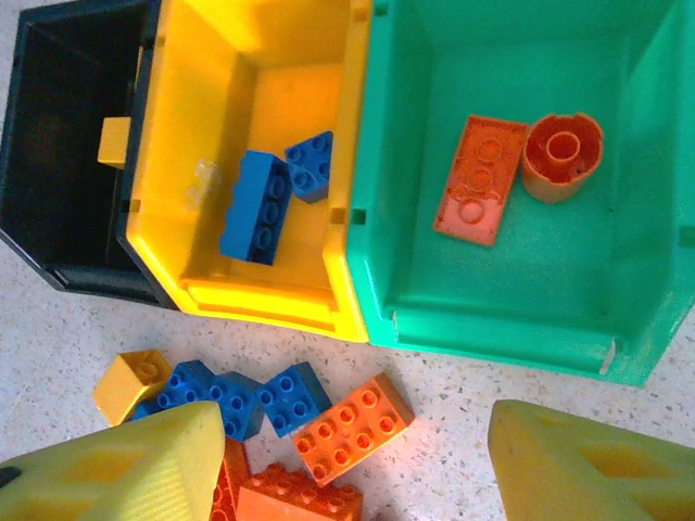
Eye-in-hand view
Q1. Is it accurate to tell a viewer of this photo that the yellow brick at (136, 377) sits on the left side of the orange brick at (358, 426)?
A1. yes

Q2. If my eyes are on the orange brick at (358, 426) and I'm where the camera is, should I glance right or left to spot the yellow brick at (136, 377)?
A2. left

